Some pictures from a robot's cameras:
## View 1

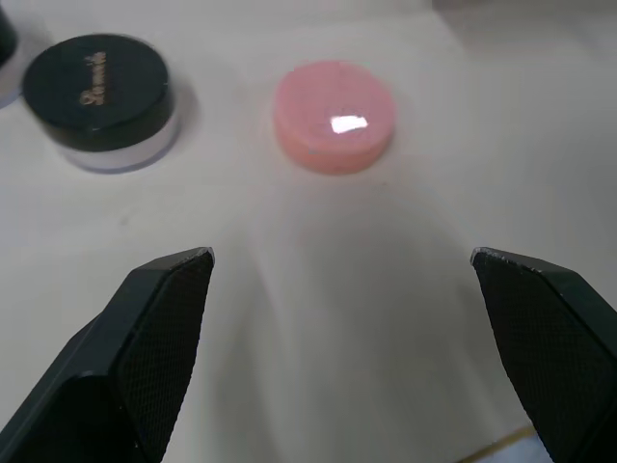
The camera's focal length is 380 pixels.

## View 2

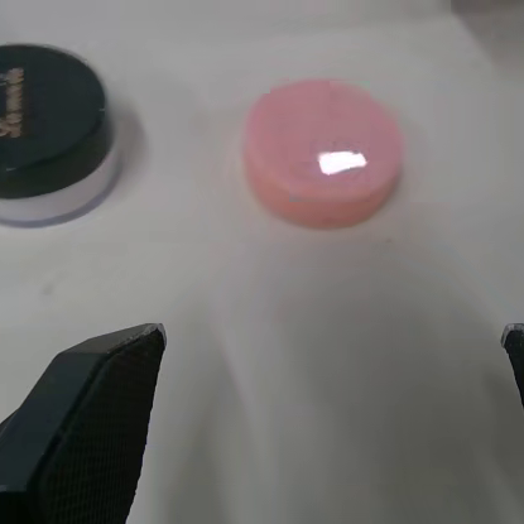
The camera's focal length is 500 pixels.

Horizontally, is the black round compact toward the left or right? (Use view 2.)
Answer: left
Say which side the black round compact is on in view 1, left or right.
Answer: left
